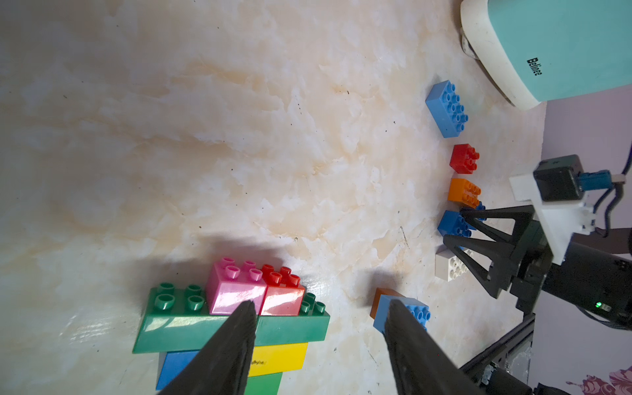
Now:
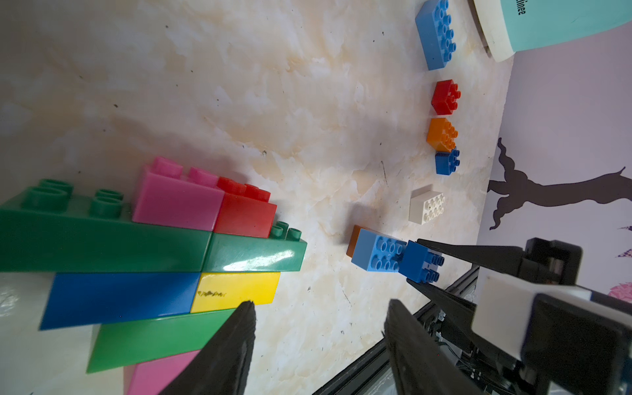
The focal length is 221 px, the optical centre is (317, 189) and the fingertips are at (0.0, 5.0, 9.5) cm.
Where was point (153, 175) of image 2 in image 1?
[222, 281]
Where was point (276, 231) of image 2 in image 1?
[305, 308]
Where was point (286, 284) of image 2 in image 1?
[314, 346]
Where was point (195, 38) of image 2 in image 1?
[249, 171]
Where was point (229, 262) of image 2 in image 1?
[269, 337]
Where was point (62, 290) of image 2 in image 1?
[170, 364]
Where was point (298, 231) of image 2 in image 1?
[323, 305]
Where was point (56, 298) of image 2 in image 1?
[166, 369]
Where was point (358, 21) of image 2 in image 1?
[371, 120]
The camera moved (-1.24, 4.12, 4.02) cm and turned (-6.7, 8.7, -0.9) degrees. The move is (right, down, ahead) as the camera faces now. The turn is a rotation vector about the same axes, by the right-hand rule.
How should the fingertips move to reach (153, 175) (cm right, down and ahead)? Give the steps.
Match in image 1: (222, 281)
Lens distortion: small, but non-square pixels can throw off triangulation
Depth ≈ 8.8 cm
Right of the camera = (x − centre x) × depth ÷ focal length = (153 − 317) × 8.8 ÷ 221 = -6.5 cm
Down from the camera = (y − centre y) × depth ÷ focal length = (175 − 189) × 8.8 ÷ 221 = -0.6 cm
Offset = (right, down, depth) − fingertips = (-6.5, -0.6, 8.8) − (0.0, 5.0, 9.5) = (-6.5, -5.6, -0.7) cm
Between the fingers? no
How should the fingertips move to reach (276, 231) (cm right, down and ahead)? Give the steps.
Match in image 1: (305, 308)
Lens distortion: small, but non-square pixels can throw off triangulation
Depth ≈ 13.5 cm
Right of the camera ≈ -2.5 cm
Down from the camera ≈ 2.4 cm
Offset = (right, down, depth) − fingertips = (-2.5, 2.4, 13.5) − (0.0, 5.0, 9.5) = (-2.5, -2.6, 4.0) cm
Between the fingers? no
